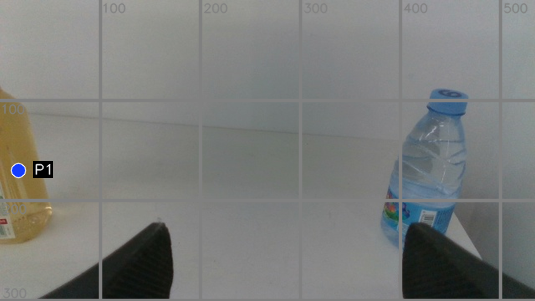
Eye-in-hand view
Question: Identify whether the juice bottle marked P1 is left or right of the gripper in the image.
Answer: Left.

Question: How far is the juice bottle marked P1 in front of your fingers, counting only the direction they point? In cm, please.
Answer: 22.4 cm.

